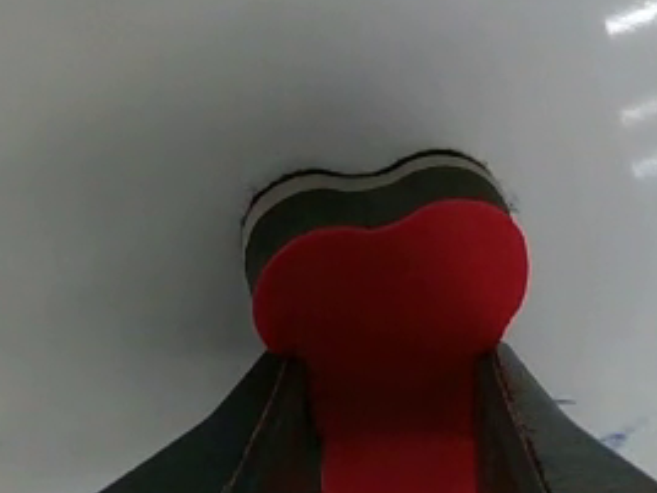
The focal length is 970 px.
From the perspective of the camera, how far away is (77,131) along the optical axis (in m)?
0.135

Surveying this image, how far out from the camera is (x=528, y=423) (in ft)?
0.347

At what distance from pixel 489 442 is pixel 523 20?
0.189ft

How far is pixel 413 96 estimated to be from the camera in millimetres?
136

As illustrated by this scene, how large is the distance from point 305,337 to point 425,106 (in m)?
0.037

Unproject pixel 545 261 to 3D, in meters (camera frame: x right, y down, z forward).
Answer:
(0.035, 0.002, 0.151)

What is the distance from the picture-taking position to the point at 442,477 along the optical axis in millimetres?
151

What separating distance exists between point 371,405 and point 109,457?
0.165ft

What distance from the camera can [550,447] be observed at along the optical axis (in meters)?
0.099

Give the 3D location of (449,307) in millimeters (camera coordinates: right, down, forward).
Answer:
(17, 9, 136)

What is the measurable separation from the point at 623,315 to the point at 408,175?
4.8cm

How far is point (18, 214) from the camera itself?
0.141m

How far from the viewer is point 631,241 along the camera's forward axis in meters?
0.150

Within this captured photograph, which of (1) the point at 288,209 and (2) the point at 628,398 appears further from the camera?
(2) the point at 628,398

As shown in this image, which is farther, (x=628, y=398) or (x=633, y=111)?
(x=628, y=398)

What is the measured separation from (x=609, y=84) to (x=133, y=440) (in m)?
0.096

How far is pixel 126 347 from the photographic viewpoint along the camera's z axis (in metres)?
0.154

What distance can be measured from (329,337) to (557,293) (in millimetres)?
42

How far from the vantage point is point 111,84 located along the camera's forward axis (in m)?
0.132

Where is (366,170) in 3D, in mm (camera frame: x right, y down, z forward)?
(6, -11, 141)
